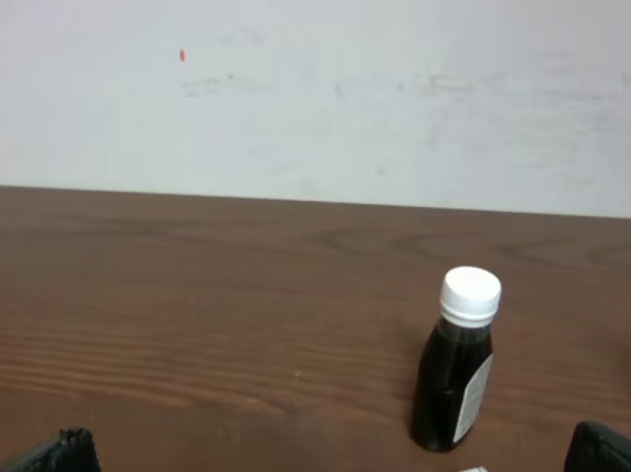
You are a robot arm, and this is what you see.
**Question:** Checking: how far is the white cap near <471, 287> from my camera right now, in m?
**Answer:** 0.256 m.

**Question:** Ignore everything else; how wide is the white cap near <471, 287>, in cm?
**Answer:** 2.9 cm.

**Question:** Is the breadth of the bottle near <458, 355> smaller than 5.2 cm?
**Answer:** Yes.

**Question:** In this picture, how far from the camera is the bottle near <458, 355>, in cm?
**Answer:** 26.8 cm.

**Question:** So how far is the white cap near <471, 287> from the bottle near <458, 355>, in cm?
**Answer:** 3.9 cm.

